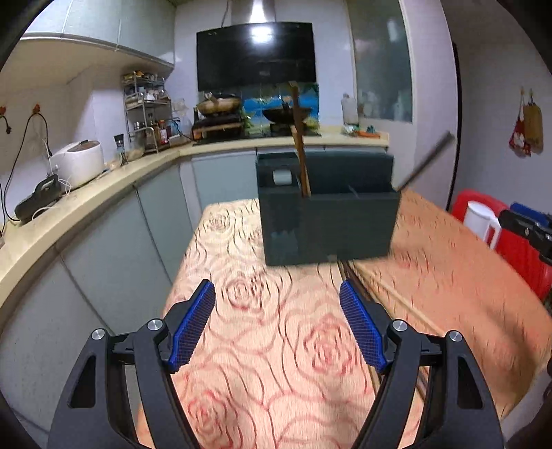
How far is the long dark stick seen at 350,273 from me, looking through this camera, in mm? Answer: Depth: 300mm.
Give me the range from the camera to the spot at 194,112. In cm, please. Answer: It's about 136.1cm away.
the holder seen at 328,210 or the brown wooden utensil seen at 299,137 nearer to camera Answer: That would be the brown wooden utensil.
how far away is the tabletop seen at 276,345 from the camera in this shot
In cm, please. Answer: About 21.0cm.
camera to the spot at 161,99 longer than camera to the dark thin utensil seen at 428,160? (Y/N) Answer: Y
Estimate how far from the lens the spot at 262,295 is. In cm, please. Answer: 28.0cm from the camera.
